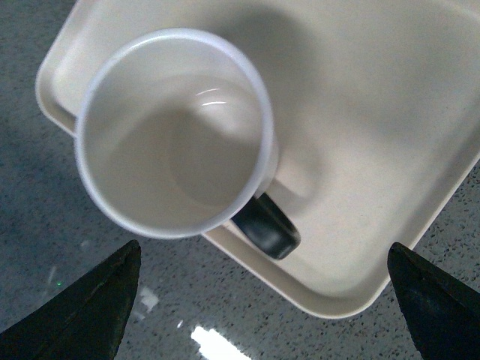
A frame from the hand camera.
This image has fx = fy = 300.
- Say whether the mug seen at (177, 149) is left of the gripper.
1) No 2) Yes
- 2) Yes
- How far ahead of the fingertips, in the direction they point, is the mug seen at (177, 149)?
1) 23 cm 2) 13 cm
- 2) 13 cm
